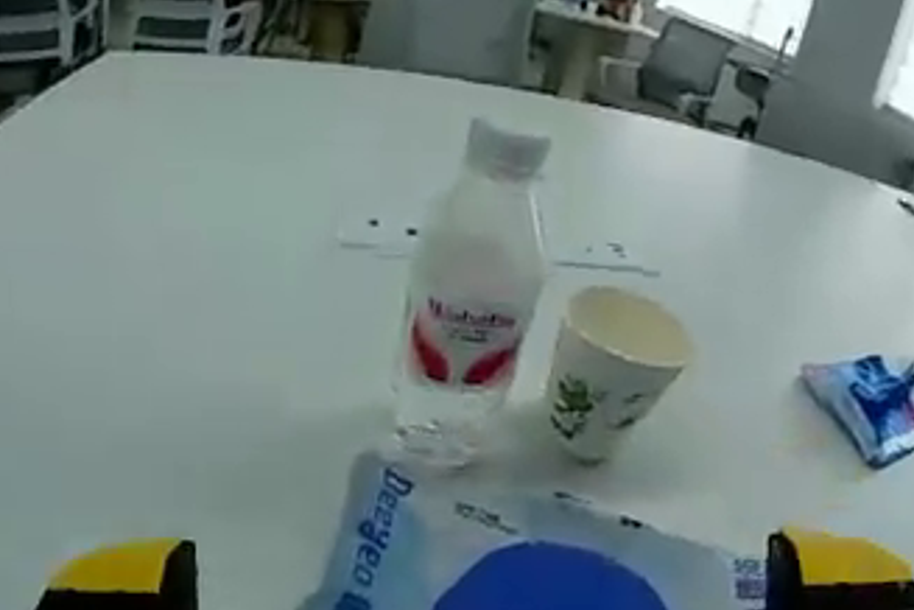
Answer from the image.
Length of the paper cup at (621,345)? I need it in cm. 8.9 centimeters.
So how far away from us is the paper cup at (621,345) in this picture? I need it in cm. 29.9 centimeters.
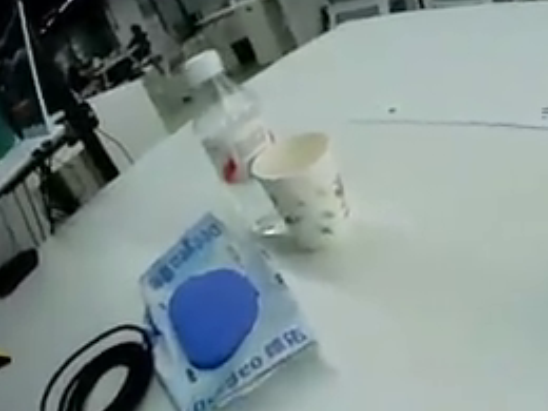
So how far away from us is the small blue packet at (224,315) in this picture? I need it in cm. 33.4 centimeters.
